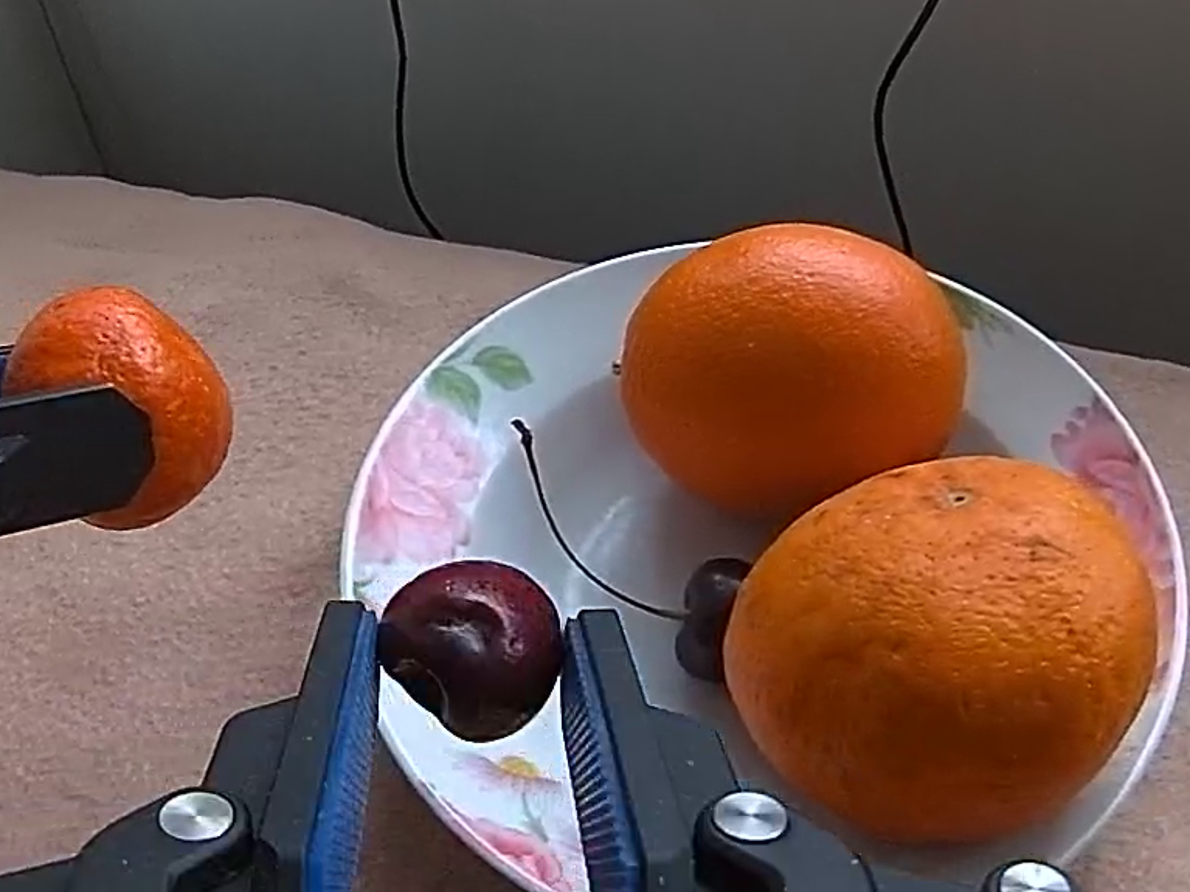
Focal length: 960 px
### Estimate the dark cherry near column 472, row 649's real width, not how big it looks in the image. Reply in plain English.
About 23 mm, judging by the image.

### In this picture, how far from the camera is the dark cherry near column 472, row 649? Reply in plain English.
113 mm.

### So which is further, the floral plate or the stemmed cherry near column 705, row 613? Reply in plain English.
Probably the floral plate.

